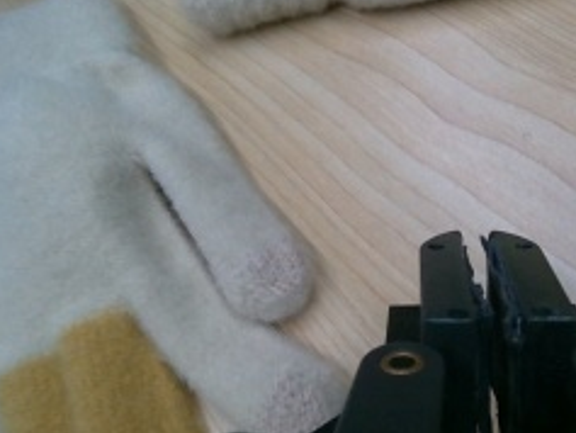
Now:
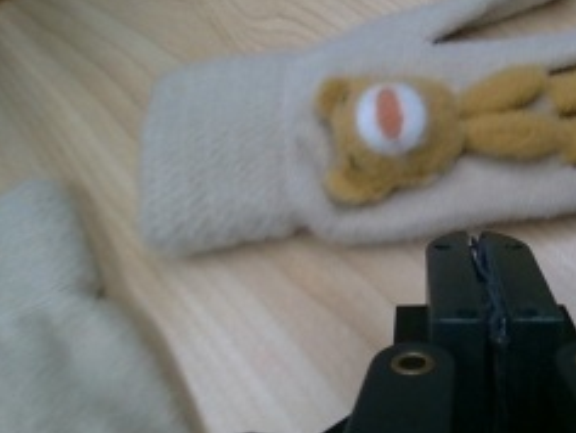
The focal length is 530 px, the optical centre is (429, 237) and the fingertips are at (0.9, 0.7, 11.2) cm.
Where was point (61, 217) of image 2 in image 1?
[107, 6]
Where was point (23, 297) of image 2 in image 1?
[74, 55]
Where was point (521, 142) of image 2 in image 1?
out of view
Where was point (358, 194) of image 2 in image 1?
out of view
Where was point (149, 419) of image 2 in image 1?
[196, 143]
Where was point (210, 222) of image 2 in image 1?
out of view
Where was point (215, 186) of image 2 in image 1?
out of view
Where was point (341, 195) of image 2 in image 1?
out of view
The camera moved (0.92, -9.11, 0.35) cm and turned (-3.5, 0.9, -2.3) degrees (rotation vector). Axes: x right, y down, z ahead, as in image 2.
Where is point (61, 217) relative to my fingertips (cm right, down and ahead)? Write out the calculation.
Match in image 1: (107, 6)
Lens distortion: small
With the camera's turn undone = (107, 6) rotated by (3.5, -0.9, 2.3) degrees = (96, -50)
Shift in y = -50 - 217 = -267 px
Pixels from centre = -50 - 237 = -287 px
Depth = (focal length * move down - pixels from centre * move ahead) / shift = (530 * (-9.11) - (-287) * 0.35) / (-267) = (-4828.3 - (-100.45)) / (-267) = -4727.85 / (-267) = 17.7 cm
Right of the camera = (x - centre x) * depth / focal length = (61 - 429) * 17.7 / 530 = -12.3 cm
Down from the camera = (y - centre y) * depth / focal length = (217 - 237) * 17.7 / 530 = -0.7 cm
From the fingertips = (right, down, depth) - fingertips = (-12.3, -0.7, 17.7) - (0.9, 0.7, 11.2) = (-13.2, -1.4, 6.5) cm
Would closing now pinch that exact spot? no
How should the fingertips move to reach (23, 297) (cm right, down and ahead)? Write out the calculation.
Match in image 1: (74, 55)
Lens distortion: small
With the camera's turn undone = (74, 55) rotated by (3.5, -0.9, 2.3) degrees = (61, 1)
Shift in y = 1 - 297 = -296 px
Pixels from centre = 1 - 237 = -236 px
Depth = (focal length * move down - pixels from centre * move ahead) / shift = (530 * (-9.11) - (-236) * 0.35) / (-296) = (-4828.3 - (-82.6)) / (-296) = -4745.7 / (-296) = 16.0 cm
Right of the camera = (x - centre x) * depth / focal length = (23 - 429) * 16.0 / 530 = -12.3 cm
Down from the camera = (y - centre y) * depth / focal length = (297 - 237) * 16.0 / 530 = 1.8 cm
From the fingertips = (right, down, depth) - fingertips = (-12.3, 1.8, 16.0) - (0.9, 0.7, 11.2) = (-13.2, 1.1, 4.8) cm
Would closing now pinch that exact spot? no
